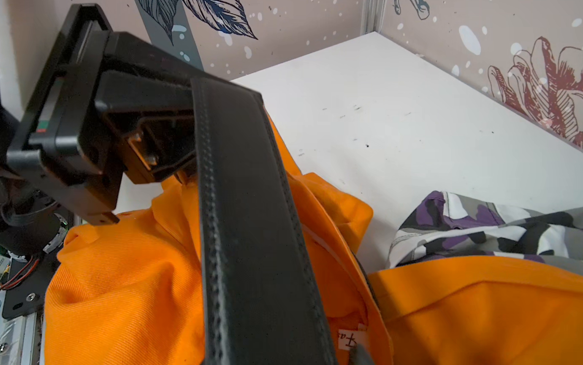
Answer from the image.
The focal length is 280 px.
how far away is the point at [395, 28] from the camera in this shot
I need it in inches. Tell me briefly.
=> The camera is 28.9 inches from the point at [395, 28].
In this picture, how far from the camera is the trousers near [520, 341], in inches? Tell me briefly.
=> Maybe 8.2 inches.
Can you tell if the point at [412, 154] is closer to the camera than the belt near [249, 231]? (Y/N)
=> N.
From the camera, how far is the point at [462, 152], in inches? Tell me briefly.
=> The camera is 17.7 inches from the point at [462, 152].
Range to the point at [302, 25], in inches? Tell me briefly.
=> Depth: 28.3 inches.
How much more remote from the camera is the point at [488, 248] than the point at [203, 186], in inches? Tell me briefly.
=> Around 6.5 inches, I think.
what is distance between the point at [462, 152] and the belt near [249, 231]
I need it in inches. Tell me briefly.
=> Somewhere around 18.2 inches.
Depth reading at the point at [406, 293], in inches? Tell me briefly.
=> I'd estimate 9.9 inches.
